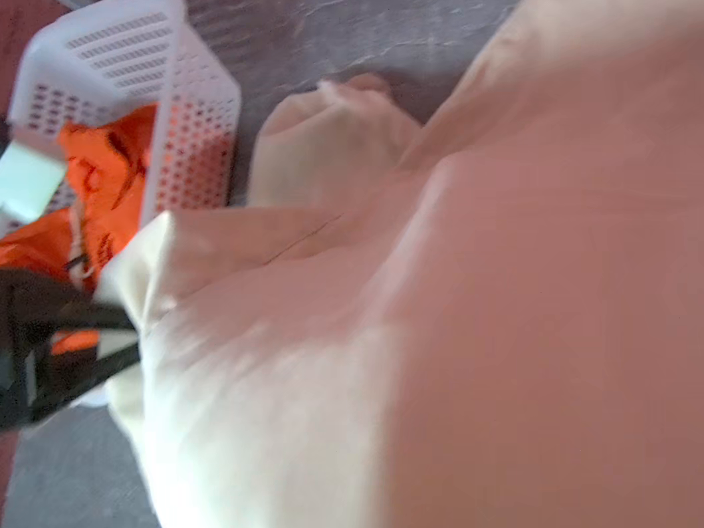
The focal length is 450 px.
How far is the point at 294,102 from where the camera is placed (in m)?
0.453

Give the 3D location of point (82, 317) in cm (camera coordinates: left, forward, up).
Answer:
(13.3, 26.3, -2.6)

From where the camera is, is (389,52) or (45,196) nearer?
(45,196)

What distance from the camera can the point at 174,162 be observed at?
17.57 inches

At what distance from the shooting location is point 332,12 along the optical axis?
0.478 m

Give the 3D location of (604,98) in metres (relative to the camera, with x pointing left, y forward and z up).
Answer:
(-0.180, 0.293, 0.111)

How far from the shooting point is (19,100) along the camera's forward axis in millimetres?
568

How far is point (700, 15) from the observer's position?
0.269m

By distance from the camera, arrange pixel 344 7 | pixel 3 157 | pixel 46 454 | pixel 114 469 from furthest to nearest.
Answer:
pixel 46 454 → pixel 114 469 → pixel 344 7 → pixel 3 157

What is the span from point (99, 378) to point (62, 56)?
0.428 meters

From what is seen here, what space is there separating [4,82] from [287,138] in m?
0.496

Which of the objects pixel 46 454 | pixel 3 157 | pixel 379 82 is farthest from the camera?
pixel 46 454

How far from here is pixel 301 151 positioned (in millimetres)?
435

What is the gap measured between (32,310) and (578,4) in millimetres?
392

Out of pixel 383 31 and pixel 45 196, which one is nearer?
pixel 45 196

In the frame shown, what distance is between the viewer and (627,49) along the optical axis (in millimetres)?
295

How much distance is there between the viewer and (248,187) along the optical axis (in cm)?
50.7

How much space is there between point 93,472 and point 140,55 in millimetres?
431

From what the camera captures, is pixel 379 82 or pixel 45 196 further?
pixel 379 82

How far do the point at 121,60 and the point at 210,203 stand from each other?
0.612 feet

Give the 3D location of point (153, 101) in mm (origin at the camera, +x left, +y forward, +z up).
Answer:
(227, 605, 181)

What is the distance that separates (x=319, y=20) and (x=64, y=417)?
0.527 meters

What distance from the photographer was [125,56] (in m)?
0.540
